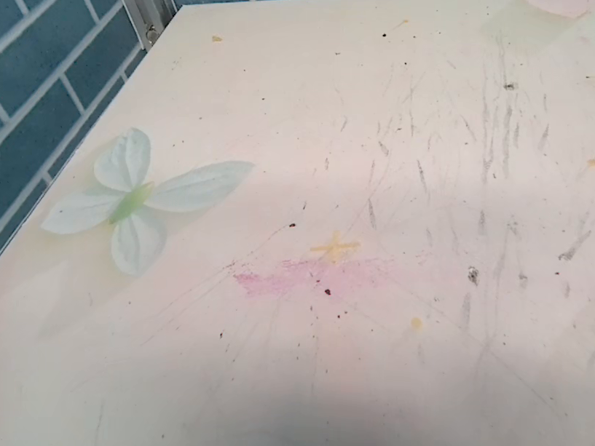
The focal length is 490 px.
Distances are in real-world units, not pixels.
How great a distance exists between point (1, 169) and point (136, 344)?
203 mm

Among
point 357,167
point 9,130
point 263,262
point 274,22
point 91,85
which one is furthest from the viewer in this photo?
point 91,85

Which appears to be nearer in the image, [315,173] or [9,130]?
[315,173]

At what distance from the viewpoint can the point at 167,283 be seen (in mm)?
251

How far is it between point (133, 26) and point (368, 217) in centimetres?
35.3

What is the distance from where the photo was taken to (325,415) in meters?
0.192

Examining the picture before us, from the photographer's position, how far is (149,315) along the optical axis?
241 mm

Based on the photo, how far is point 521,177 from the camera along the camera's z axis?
0.797 feet

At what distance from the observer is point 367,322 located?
0.696 ft

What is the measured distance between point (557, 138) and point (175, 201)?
21.6 centimetres

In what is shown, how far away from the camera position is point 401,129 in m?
0.286

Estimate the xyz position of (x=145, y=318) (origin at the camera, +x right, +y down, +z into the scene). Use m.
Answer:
(-0.070, 0.041, 0.241)

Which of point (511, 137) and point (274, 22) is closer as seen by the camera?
point (511, 137)

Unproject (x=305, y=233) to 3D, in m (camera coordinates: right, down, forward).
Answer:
(0.005, 0.005, 0.251)

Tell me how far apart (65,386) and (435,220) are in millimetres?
180

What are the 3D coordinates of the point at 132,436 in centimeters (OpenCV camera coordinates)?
(-6.3, 7.8, 20.6)

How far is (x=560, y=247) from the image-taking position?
8.39 inches

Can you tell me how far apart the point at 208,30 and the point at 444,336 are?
0.312m

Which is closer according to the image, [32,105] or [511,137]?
[511,137]

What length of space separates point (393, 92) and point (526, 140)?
90 millimetres

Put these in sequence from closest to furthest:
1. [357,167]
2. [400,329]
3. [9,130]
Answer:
[400,329]
[357,167]
[9,130]

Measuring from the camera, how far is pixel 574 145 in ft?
0.817

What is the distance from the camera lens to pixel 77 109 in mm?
424
